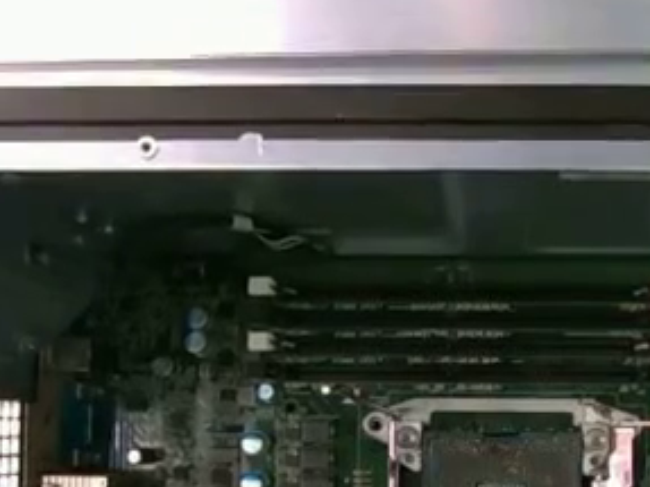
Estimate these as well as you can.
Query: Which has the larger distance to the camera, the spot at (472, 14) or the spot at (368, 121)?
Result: That's the spot at (472, 14).
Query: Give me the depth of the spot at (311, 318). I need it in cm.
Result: The depth is 34.2 centimetres.
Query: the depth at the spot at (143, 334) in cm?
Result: Its depth is about 35.4 centimetres.
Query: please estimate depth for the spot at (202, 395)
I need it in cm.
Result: About 34.6 centimetres.
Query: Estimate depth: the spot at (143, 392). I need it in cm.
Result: I'd estimate 35.0 centimetres.
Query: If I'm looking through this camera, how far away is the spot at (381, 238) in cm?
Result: Looks like 33.5 centimetres.
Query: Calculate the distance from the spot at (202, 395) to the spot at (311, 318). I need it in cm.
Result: Straight line: 5.1 centimetres.
